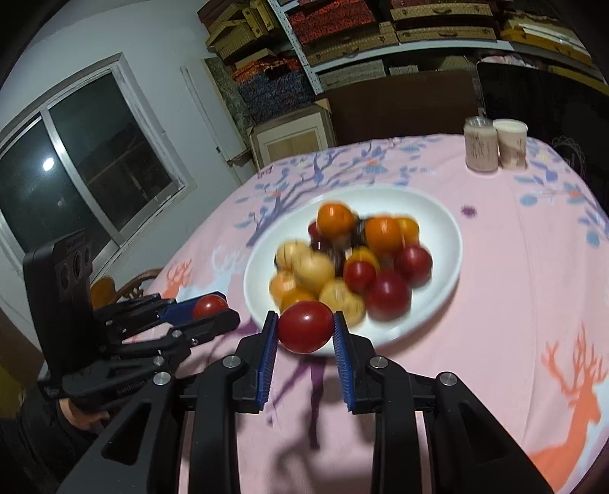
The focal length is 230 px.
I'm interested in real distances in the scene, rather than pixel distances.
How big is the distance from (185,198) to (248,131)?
671 millimetres

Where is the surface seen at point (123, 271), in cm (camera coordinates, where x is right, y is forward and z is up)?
(-102.7, 102.7, -7.1)

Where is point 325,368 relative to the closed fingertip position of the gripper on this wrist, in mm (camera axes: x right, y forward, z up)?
(17, 71, -65)

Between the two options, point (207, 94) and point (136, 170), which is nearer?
point (136, 170)

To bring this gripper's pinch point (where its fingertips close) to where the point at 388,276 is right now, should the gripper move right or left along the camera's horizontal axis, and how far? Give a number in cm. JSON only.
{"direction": "right", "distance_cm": 7.0}

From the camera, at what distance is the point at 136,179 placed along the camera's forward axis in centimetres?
110.2

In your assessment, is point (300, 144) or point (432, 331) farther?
point (300, 144)

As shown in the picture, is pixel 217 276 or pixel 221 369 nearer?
pixel 221 369

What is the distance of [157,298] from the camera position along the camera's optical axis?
17.7 cm

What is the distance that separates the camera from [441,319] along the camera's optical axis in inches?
7.38

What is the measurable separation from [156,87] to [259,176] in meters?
1.164

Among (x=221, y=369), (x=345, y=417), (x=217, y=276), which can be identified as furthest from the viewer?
(x=217, y=276)

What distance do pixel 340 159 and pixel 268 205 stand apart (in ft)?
0.710

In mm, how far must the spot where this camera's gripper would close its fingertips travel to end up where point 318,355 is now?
102

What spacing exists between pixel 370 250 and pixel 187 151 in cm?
147.0

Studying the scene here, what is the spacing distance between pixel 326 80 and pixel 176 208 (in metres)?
1.196

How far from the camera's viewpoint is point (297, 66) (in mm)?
1159

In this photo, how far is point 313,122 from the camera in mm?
1229

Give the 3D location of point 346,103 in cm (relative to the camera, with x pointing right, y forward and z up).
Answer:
(22.8, 109.7, 88.2)

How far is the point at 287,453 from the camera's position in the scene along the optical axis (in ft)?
0.489

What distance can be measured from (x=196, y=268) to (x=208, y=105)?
4.694 ft

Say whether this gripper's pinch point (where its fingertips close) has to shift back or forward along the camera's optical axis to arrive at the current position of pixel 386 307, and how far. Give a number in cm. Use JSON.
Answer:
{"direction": "forward", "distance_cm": 5.9}

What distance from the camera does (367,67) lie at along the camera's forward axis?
92.3 cm

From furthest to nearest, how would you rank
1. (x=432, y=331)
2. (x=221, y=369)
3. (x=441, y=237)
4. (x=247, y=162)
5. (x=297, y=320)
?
(x=247, y=162)
(x=441, y=237)
(x=432, y=331)
(x=297, y=320)
(x=221, y=369)

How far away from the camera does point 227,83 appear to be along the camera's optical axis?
4.245ft

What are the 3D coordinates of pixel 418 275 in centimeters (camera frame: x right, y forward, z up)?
(10.3, 19.8, -1.5)

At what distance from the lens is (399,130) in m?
1.061
